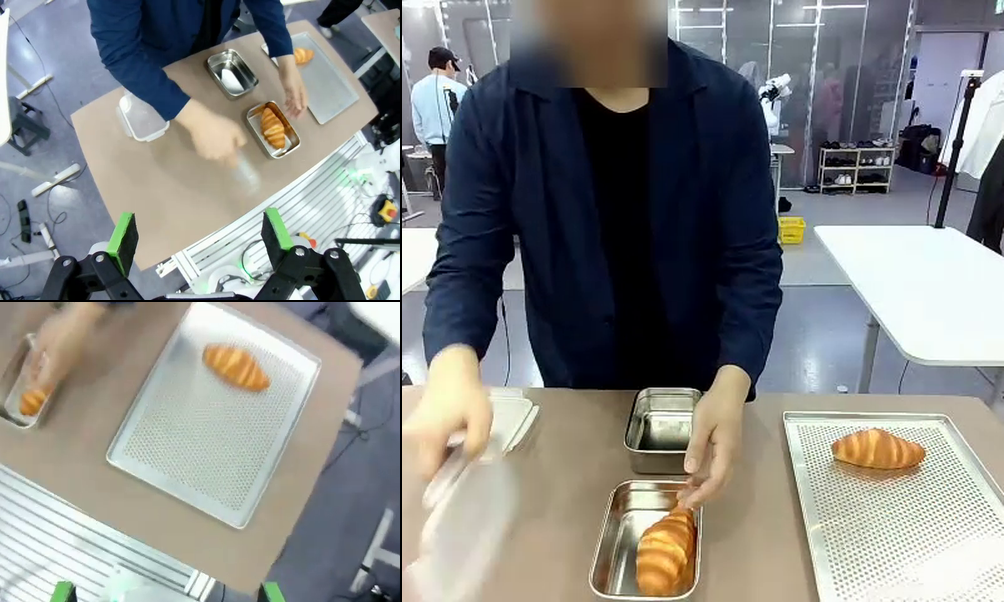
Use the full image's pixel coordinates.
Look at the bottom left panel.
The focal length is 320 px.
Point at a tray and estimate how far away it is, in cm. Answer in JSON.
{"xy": [184, 449], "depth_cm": 61.6}
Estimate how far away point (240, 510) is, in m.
0.620
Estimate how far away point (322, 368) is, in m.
0.603
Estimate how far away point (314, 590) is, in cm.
155.1
